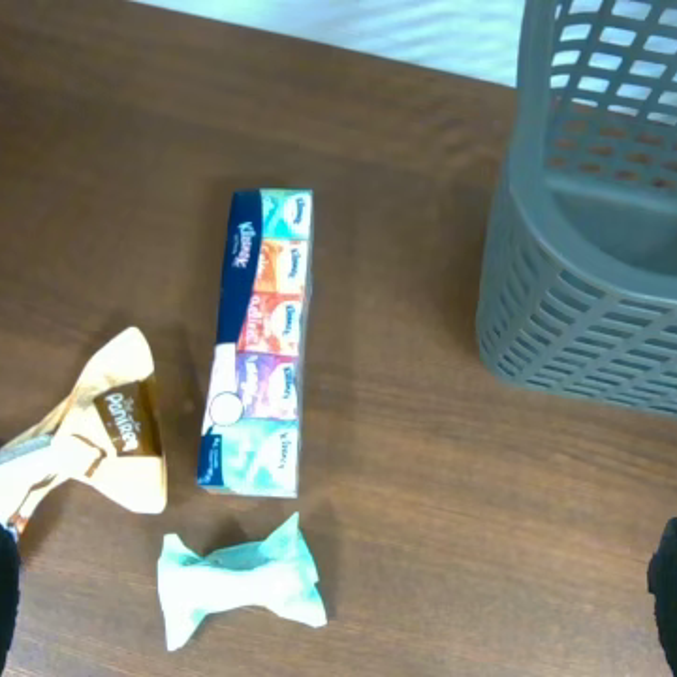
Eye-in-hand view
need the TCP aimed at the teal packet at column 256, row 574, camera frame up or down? Down.
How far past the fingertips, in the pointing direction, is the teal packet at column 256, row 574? 24.4 centimeters ahead.
